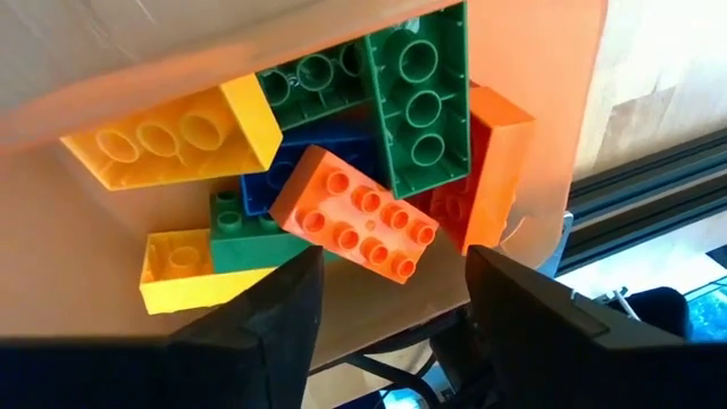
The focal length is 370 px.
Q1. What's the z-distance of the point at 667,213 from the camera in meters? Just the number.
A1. 0.283

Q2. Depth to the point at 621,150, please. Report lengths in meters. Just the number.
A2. 0.246

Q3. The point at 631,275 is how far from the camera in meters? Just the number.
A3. 0.356

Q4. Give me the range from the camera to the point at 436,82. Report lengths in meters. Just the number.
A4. 0.124

